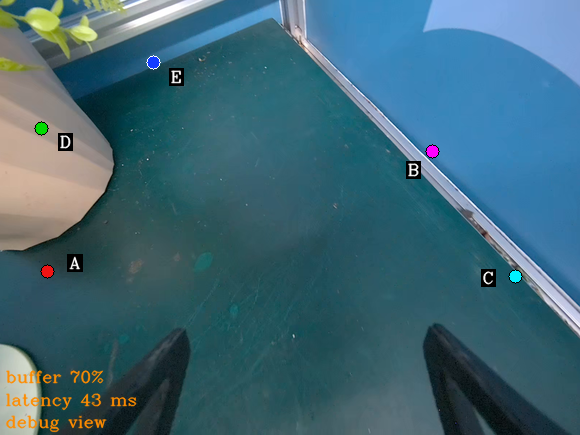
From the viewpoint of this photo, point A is 26.0 cm away.
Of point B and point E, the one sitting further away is point E.
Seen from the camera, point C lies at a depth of 20.7 cm.
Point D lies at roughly 20.8 cm from the camera.
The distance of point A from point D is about 13.7 cm.
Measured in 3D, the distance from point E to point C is 53.3 cm.
